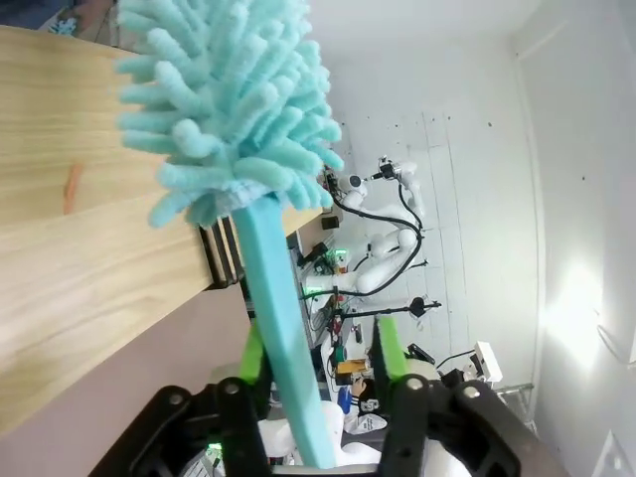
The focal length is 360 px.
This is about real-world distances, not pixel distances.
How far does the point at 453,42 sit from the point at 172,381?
10.923 feet

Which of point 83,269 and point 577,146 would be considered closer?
point 83,269

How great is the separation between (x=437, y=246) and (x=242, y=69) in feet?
11.322

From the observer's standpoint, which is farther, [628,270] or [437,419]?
[628,270]

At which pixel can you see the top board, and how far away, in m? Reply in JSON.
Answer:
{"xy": [60, 258], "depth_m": 0.155}

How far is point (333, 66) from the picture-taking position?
3084mm

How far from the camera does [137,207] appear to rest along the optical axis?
21.9cm

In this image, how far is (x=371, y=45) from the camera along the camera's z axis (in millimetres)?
2865

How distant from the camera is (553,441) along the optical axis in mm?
2742

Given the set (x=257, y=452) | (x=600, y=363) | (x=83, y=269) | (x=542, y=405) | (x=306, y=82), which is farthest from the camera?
(x=542, y=405)

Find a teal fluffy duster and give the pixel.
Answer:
(230, 110)

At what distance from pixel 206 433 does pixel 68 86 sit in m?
0.198

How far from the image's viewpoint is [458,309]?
344.6 centimetres

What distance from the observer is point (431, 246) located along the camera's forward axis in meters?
3.357

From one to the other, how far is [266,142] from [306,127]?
15 mm

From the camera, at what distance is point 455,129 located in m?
2.999

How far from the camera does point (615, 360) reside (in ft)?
5.409

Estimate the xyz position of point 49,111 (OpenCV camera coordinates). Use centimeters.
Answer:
(-14.7, -7.2, 14.9)

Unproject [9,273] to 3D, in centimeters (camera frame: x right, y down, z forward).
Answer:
(-14.3, 1.4, 12.2)
